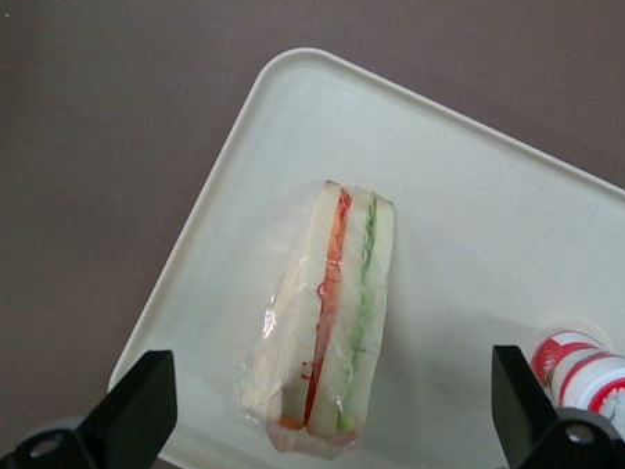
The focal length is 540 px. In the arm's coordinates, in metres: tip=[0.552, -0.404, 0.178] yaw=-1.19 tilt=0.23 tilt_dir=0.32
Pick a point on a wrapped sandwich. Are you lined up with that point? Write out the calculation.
Wrapped sandwich: pixel (326, 323)
Where the gripper would land: (341, 277)
Gap right in the picture ~ -0.007 m
Gap up in the picture ~ -0.019 m
Picture right, in the arm's axes = (cos(yaw), sin(yaw)) = (cos(-1.19), sin(-1.19)) = (0.372, -0.928)
Picture up, in the arm's axes = (-sin(yaw), cos(yaw)) = (0.928, 0.372)
Move = gap right * picture right + gap up * picture up = -0.007 * (0.372, -0.928) + (-0.019) * (0.928, 0.372) = (-0.020, -0.001) m
New position = tip + move = (0.552, -0.404) + (-0.020, -0.001) = (0.532, -0.405) m
Distance to move = sqrt((-0.020)**2 + (-0.001)**2) = 0.02002 m
Lined up (within 0.02 m)? 0.02002 >= 0.02, so no
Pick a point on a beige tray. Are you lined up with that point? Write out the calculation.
Beige tray: pixel (477, 219)
Where the gripper would land: (341, 277)
Gap right in the picture ~ 0.082 m
Gap up in the picture ~ 0.023 m
Picture right, in the arm's axes = (cos(yaw), sin(yaw)) = (cos(-1.19), sin(-1.19)) = (0.372, -0.928)
Picture up, in the arm's axes = (-sin(yaw), cos(yaw)) = (0.928, 0.372)
Move = gap right * picture right + gap up * picture up = 0.082 * (0.372, -0.928) + 0.023 * (0.928, 0.372) = (0.052, -0.068) m
New position = tip + move = (0.552, -0.404) + (0.052, -0.068) = (0.604, -0.472) m
Distance to move = sqrt(0.052**2 + (-0.068)**2) = 0.086 m
Lined up (within 0.02 m)? 0.086 >= 0.02, so no
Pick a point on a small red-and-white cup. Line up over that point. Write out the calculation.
Small red-and-white cup: pixel (609, 389)
Where the gripper would land: (341, 277)
Gap right in the picture ~ 0.118 m
Gap up in the picture ~ -0.047 m
Picture right, in the arm's axes = (cos(yaw), sin(yaw)) = (cos(-1.19), sin(-1.19)) = (0.372, -0.928)
Picture up, in the arm's axes = (-sin(yaw), cos(yaw)) = (0.928, 0.372)
Move = gap right * picture right + gap up * picture up = 0.118 * (0.372, -0.928) + (-0.047) * (0.928, 0.372) = (0.000, -0.127) m
New position = tip + move = (0.552, -0.404) + (0.000, -0.127) = (0.552, -0.531) m
Distance to move = sqrt(0.000**2 + (-0.127)**2) = 0.127 m
Lined up already (within 0.02 m)? 0.127 >= 0.02, so no
